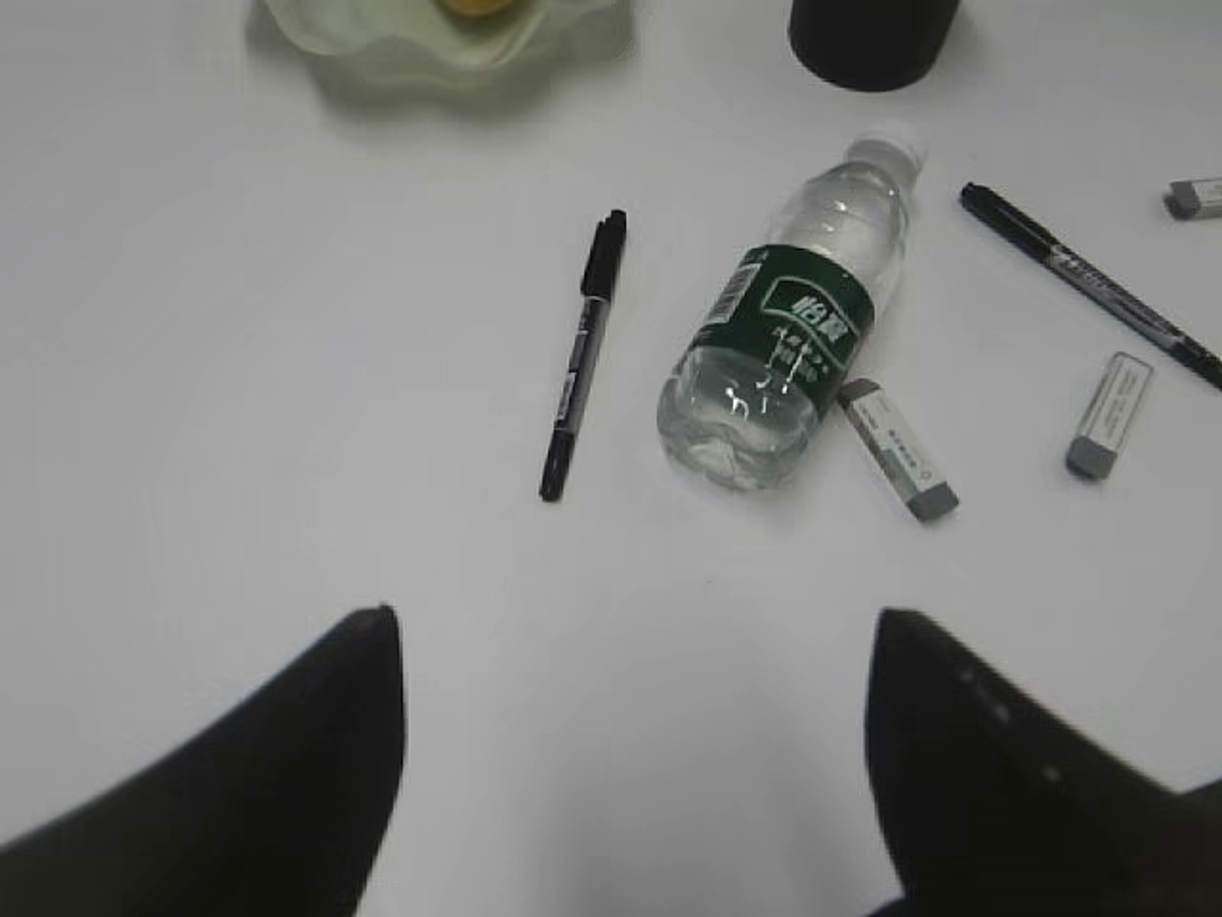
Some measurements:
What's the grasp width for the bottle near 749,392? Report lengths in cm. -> 5.4 cm
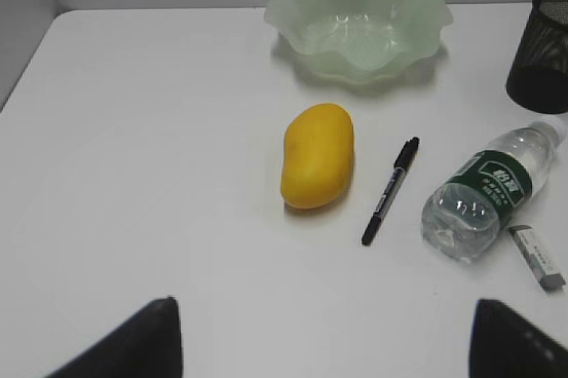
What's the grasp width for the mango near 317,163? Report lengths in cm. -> 6.1 cm
